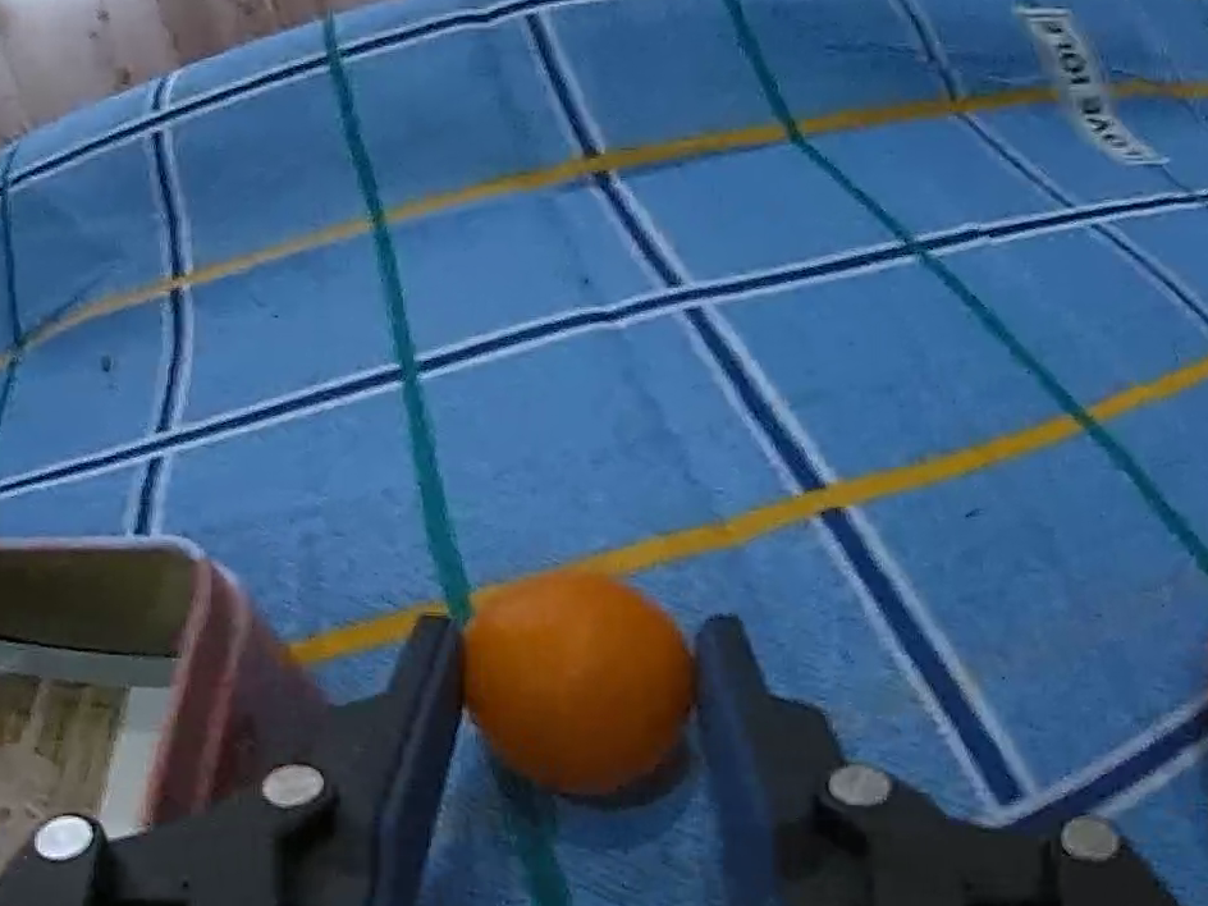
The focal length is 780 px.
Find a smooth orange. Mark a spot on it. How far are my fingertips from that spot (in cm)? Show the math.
Where the fingertips would meet: pixel (576, 645), depth ≈ 13.1 cm
Smooth orange: pixel (575, 672), depth ≈ 11.1 cm
Forward = object depth − fingertip depth = 11.1 − 13.1 = -2.0 cm
Right of the fingertips ≈ 0.0 cm
Down from the fingertips ≈ -0.1 cm
Distance = √(forward² + right² + down²) = √((-2.0)² + 0.0² + (-0.1)²) = 2.0 cm
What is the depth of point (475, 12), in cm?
27.2
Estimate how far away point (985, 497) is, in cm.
15.5
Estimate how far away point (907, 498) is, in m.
0.158
